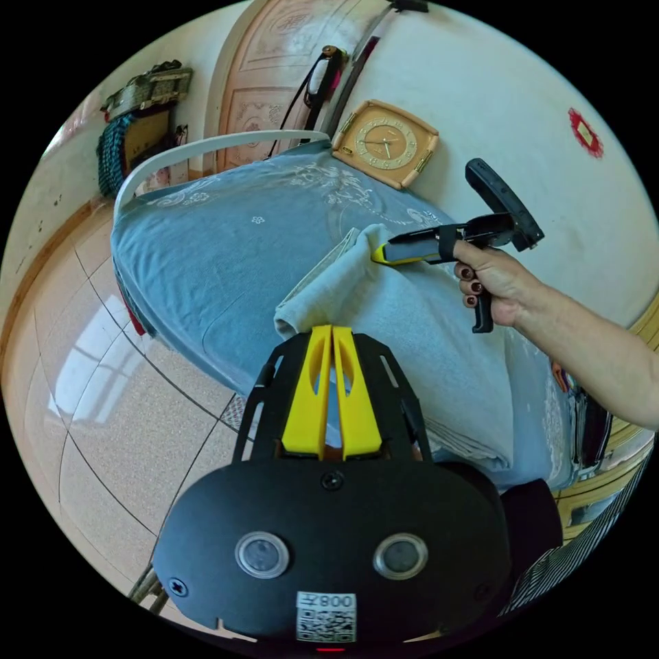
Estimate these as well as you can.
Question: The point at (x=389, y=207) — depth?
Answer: It's roughly 0.985 m from the lens.

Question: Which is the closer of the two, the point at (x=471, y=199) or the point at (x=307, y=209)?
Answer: The point at (x=307, y=209), it seems.

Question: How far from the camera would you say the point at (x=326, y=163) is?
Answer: Looks like 1.050 m.

